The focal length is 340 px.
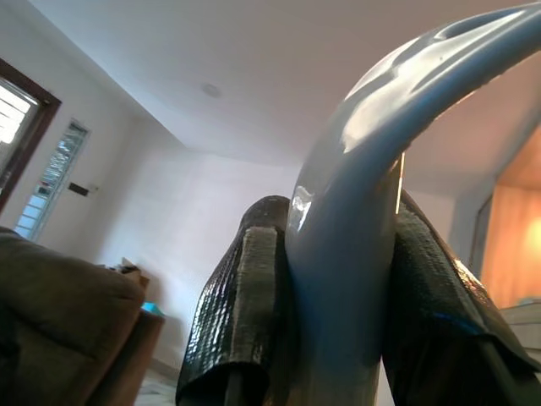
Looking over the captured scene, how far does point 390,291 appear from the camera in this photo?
0.065 m

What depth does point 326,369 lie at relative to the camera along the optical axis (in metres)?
0.069

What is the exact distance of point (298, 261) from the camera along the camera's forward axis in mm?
63

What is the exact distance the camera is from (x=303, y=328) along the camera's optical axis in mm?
66

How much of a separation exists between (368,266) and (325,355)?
0.021 meters

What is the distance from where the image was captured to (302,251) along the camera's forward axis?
6.3cm

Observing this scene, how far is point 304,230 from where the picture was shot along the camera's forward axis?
0.062 metres

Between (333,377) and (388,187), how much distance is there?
0.041m

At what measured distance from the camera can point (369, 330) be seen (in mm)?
66

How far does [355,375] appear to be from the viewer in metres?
0.068

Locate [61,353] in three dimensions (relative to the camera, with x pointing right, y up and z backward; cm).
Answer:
(-49.5, -36.2, -80.2)

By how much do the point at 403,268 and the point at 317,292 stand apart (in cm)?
1.7

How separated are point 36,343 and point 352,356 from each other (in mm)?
981

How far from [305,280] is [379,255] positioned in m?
0.014

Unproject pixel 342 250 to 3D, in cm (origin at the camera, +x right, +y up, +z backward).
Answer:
(1.3, -0.9, -6.0)

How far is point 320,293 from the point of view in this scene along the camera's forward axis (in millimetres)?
63

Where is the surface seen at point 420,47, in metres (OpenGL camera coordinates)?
(0.030, 0.030, -0.068)
